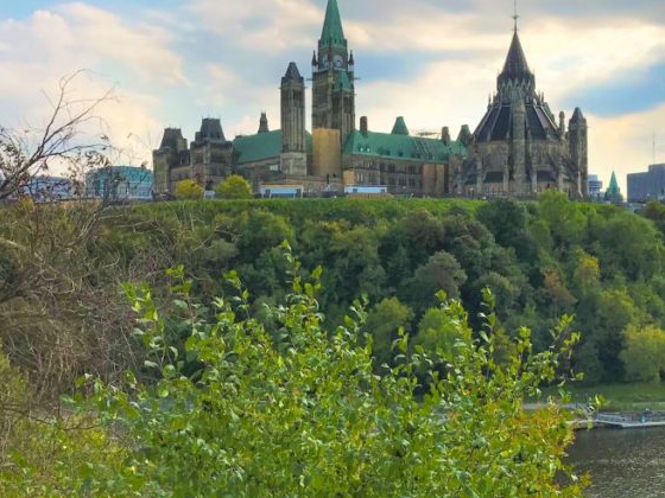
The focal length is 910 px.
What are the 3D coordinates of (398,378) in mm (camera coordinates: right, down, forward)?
(506, 993, 6942)

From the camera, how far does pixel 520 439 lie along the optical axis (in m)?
6.81

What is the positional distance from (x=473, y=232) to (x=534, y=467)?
2007 inches

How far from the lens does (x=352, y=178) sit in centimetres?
7961

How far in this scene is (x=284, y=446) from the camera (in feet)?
19.6

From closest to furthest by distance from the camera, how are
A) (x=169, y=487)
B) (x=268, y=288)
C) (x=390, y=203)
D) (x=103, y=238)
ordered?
1. (x=169, y=487)
2. (x=103, y=238)
3. (x=268, y=288)
4. (x=390, y=203)

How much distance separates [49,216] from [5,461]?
1.79 m

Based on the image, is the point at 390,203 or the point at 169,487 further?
the point at 390,203

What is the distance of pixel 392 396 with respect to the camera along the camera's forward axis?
6821mm

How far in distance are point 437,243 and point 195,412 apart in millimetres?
50434

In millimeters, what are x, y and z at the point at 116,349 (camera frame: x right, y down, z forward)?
(-1572, 738, 6895)

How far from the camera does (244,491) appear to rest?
5.55 m

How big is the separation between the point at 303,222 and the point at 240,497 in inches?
2273

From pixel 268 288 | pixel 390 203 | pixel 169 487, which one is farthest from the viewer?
pixel 390 203

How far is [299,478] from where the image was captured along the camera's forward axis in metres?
5.67

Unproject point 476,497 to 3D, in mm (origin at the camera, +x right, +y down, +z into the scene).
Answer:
(895, 1545, 5594)

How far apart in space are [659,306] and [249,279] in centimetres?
2597

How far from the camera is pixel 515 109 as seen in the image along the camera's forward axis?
75.8 meters

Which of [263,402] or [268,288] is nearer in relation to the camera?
[263,402]

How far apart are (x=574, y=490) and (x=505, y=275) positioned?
48412 millimetres

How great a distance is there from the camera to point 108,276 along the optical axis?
7.83 m

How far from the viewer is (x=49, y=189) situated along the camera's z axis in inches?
270

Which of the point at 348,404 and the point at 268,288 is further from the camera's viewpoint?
the point at 268,288
